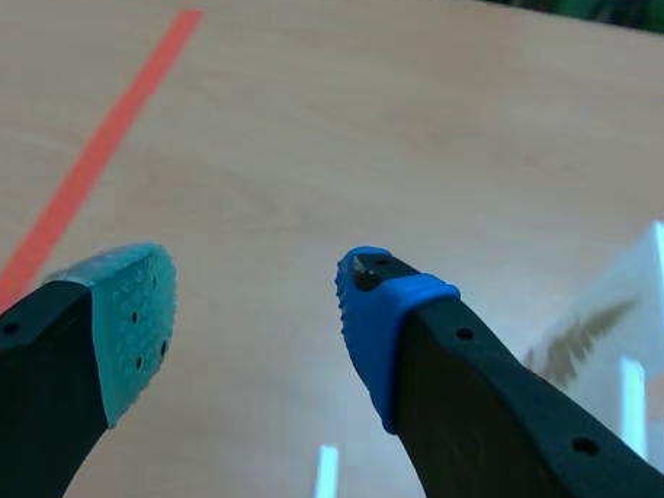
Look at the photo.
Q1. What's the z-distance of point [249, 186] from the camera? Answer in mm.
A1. 384

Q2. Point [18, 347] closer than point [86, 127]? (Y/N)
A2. Y

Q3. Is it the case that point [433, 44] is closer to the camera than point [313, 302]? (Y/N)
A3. N

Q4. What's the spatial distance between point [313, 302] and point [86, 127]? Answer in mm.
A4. 213

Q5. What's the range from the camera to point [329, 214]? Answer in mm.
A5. 378

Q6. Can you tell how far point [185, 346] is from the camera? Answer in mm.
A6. 313

